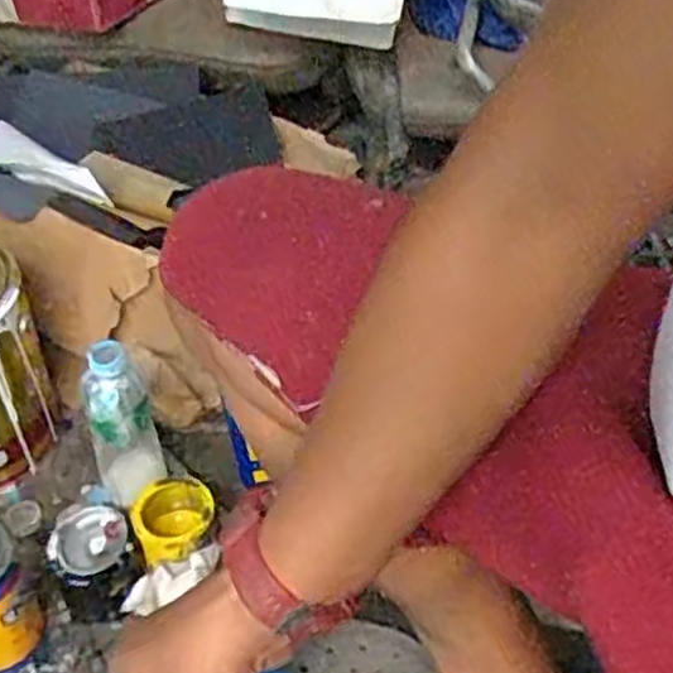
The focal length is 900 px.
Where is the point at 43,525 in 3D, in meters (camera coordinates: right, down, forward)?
(-0.285, 0.183, 0.894)

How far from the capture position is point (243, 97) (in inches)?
46.73

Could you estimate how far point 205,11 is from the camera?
4.180 feet

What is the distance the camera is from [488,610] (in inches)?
24.47

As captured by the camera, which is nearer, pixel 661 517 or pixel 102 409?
pixel 661 517

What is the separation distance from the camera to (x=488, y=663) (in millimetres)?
624

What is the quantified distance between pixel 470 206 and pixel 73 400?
0.77 m

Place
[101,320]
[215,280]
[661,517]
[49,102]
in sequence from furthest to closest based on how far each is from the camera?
1. [49,102]
2. [101,320]
3. [215,280]
4. [661,517]

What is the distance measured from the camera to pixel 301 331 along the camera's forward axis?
1.674 feet

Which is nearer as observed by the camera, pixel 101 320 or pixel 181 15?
pixel 101 320

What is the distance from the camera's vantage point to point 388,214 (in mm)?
527

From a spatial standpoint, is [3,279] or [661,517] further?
[3,279]

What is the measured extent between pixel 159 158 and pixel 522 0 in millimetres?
513

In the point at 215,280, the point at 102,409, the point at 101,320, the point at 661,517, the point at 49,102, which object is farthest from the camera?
the point at 49,102

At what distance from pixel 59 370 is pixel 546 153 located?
0.80 meters

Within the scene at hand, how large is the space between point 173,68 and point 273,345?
0.77 metres

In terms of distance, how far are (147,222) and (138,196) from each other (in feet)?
0.20

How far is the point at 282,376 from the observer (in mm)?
507

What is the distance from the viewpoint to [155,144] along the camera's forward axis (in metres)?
1.18

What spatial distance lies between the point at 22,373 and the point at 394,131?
53.7 cm

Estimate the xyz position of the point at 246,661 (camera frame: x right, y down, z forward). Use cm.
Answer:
(-4.4, 15.8, 45.3)

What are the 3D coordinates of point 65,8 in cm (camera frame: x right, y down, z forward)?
(-36.3, -43.8, 117.3)

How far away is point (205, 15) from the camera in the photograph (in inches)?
50.24
